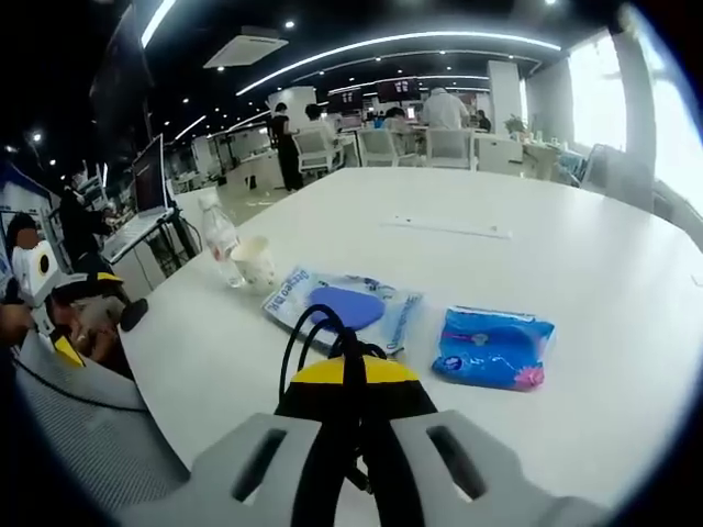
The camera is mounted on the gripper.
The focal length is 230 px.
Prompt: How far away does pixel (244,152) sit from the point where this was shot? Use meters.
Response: I'd say 4.970 meters.

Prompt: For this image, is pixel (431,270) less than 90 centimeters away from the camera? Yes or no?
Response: Yes

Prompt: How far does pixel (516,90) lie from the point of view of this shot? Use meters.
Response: 3.123 meters or so.

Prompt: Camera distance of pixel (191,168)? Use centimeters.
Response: I'd say 451.3 centimeters.

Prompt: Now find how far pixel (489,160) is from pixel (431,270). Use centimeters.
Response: approx 281.2 centimeters

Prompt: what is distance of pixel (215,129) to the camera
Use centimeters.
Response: 444.2 centimeters, roughly.

